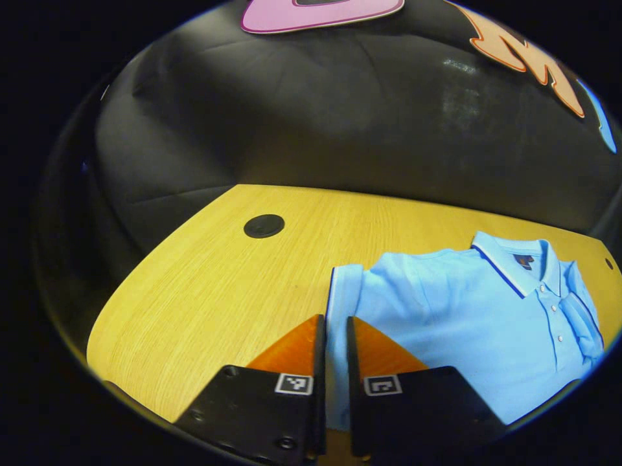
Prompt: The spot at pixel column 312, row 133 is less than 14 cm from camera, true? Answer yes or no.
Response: no

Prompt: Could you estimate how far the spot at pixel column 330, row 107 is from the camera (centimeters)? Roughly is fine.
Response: 23

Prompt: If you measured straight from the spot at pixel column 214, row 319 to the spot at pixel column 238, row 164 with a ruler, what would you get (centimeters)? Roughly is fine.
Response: 30

